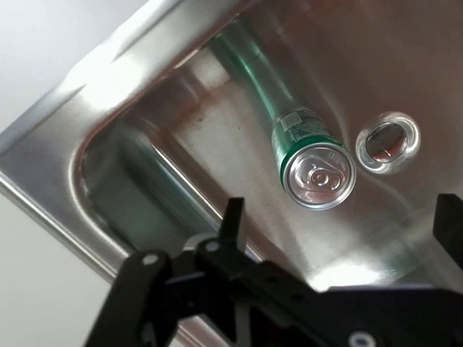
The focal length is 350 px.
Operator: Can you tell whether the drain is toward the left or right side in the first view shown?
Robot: right
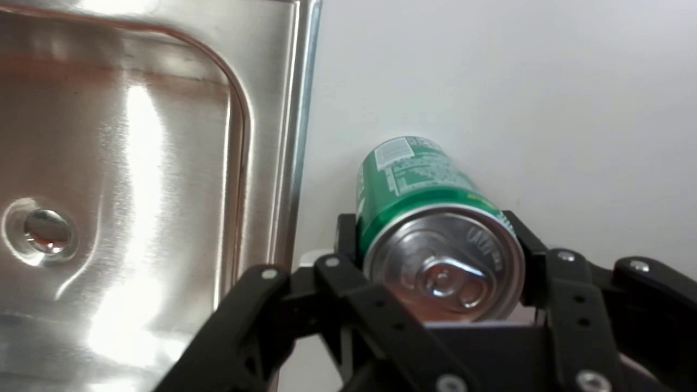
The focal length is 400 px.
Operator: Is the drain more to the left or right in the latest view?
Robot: left
